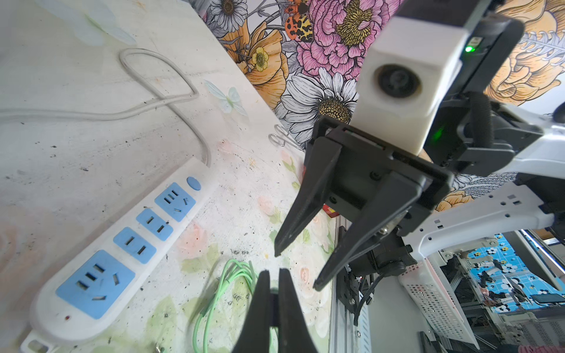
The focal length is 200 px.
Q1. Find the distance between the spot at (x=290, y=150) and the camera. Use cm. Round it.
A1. I'd estimate 59 cm.

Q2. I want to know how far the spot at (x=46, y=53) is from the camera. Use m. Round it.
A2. Depth: 0.23 m.

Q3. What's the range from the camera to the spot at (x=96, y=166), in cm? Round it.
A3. It's 21 cm away.

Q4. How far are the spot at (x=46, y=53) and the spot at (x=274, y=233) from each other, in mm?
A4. My estimate is 372 mm.

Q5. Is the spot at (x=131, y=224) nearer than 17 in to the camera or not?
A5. yes

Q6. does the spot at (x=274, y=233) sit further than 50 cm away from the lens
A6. no

